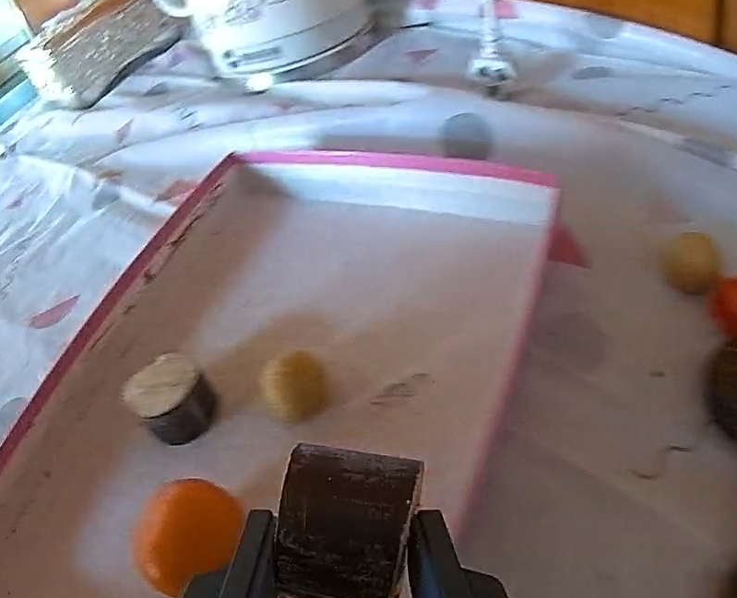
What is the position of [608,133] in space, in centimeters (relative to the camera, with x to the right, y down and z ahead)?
(12.6, -9.1, 27.3)

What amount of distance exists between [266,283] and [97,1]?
52.1 centimetres

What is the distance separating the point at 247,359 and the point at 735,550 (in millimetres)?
210

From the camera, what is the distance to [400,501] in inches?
4.05

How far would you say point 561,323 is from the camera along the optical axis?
22.8 centimetres

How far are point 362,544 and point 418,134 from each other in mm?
259

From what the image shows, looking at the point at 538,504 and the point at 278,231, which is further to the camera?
the point at 278,231

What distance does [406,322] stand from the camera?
0.238 m

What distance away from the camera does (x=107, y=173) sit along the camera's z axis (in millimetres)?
408

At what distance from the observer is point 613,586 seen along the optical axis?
15.4 centimetres

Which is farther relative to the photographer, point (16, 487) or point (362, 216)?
point (362, 216)

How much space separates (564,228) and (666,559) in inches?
6.36

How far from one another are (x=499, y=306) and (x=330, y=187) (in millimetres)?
118

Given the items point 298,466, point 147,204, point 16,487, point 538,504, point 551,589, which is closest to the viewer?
point 298,466

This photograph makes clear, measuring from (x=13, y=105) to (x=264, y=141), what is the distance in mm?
621

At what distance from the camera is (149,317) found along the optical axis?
0.273 metres

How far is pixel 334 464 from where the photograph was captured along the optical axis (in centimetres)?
11.1

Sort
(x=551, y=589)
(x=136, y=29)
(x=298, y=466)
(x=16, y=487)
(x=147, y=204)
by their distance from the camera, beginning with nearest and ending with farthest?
1. (x=298, y=466)
2. (x=551, y=589)
3. (x=16, y=487)
4. (x=147, y=204)
5. (x=136, y=29)

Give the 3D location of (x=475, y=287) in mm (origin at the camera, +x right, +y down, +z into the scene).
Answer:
(46, -6, 243)

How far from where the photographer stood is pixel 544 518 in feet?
0.573

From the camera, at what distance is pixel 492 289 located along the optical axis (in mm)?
240

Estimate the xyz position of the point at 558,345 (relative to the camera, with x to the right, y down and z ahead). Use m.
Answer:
(0.077, 0.017, 0.221)

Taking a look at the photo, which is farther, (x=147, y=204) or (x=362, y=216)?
(x=147, y=204)
